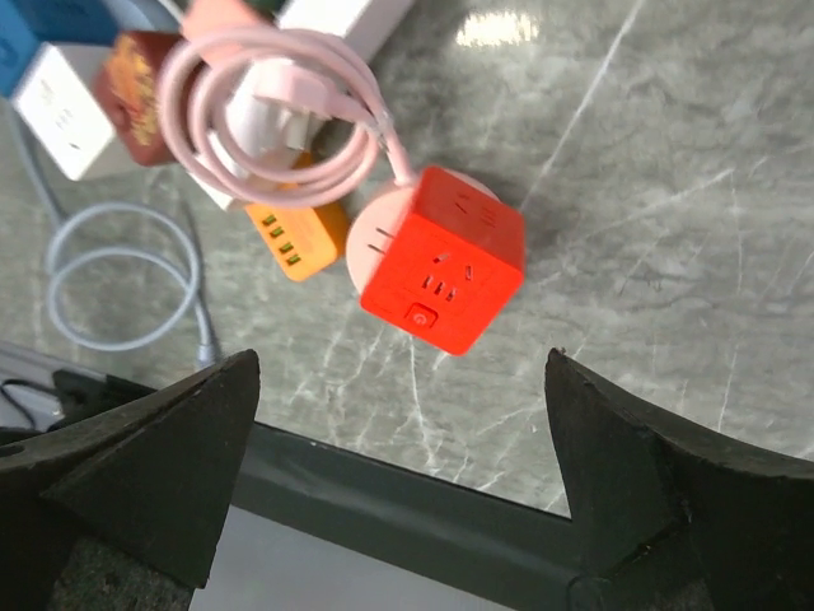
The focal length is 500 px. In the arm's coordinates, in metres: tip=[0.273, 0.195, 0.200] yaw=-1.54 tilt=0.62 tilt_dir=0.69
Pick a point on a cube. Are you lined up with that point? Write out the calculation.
Cube: pixel (441, 259)
Spot straight below the gripper: (482, 277)
Gap right in the picture ≈ -0.017 m
Gap up in the picture ≈ 0.008 m
Picture right, in the arm's axes = (cos(yaw), sin(yaw)) = (cos(-1.54), sin(-1.54)) = (0.031, -1.000)
Picture up, in the arm's axes = (-sin(yaw), cos(yaw)) = (1.000, 0.031)
Move = gap right × picture right + gap up × picture up = -0.017 × (0.031, -1.000) + 0.008 × (1.000, 0.031) = (0.007, 0.017) m
New position = tip + move = (0.273, 0.195) + (0.007, 0.017) = (0.280, 0.212) m
Length of the move = √(0.007² + 0.017²) = 0.018 m
Lined up (within 0.02 m)? 0.018 < 0.02, so yes
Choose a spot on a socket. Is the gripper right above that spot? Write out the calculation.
Socket: pixel (369, 248)
Spot straight below the gripper: (482, 277)
Gap right in the picture ≈ -0.084 m
Gap up in the picture ≈ -0.011 m (measured parallel to the ground, though from here the point appears above the landing spot)
Picture right, in the arm's axes = (cos(yaw), sin(yaw)) = (cos(-1.54), sin(-1.54)) = (0.031, -1.000)
Picture up, in the arm's axes = (-sin(yaw), cos(yaw)) = (1.000, 0.031)
Move = gap right × picture right + gap up × picture up = -0.084 × (0.031, -1.000) + (-0.011) × (1.000, 0.031) = (-0.014, 0.084) m
New position = tip + move = (0.273, 0.195) + (-0.014, 0.084) = (0.259, 0.279) m
Length of the move = √((-0.014)² + 0.084²) = 0.085 m
Lined up (within 0.02 m)? 0.085 ≥ 0.02, so no
